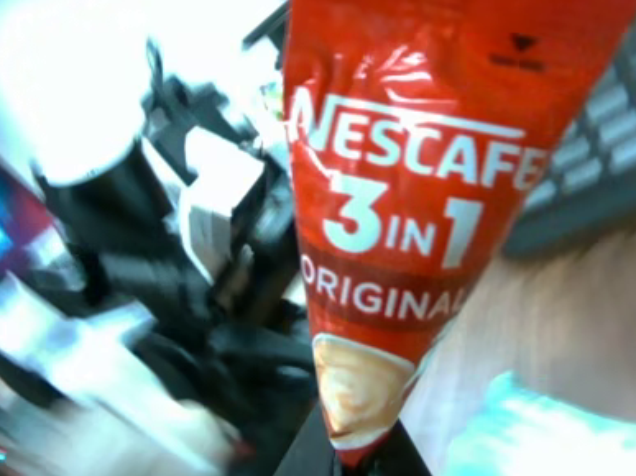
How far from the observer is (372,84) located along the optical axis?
62 millimetres

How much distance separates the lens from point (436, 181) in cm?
6.2

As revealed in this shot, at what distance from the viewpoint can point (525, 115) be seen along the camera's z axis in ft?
0.192

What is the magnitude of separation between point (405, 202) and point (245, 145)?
9.42 inches

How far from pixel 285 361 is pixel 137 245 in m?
0.135

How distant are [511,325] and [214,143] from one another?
260 mm

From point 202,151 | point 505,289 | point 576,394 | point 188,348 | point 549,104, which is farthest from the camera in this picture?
point 505,289

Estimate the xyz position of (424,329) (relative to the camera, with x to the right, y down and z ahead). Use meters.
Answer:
(0.014, 0.012, 0.069)

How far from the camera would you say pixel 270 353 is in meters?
0.282

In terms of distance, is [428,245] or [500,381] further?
[500,381]

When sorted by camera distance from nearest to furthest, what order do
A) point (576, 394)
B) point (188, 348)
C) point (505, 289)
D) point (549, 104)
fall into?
point (549, 104), point (576, 394), point (188, 348), point (505, 289)

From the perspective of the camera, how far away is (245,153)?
288 millimetres

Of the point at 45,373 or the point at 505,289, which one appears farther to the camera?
the point at 45,373

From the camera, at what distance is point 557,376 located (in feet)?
1.114

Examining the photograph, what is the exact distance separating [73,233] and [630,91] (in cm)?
38.4

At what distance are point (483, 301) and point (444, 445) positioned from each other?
133 mm

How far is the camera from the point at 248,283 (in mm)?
329

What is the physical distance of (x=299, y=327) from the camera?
34.7cm

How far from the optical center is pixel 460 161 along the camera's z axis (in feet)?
0.199

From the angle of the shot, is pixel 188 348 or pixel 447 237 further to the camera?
pixel 188 348

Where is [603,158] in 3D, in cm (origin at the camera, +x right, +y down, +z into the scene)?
(21.0, -5.8, 37.3)

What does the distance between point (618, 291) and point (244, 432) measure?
1.031 feet

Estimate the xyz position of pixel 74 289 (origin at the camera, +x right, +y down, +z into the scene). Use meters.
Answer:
(-0.169, 0.036, 0.387)
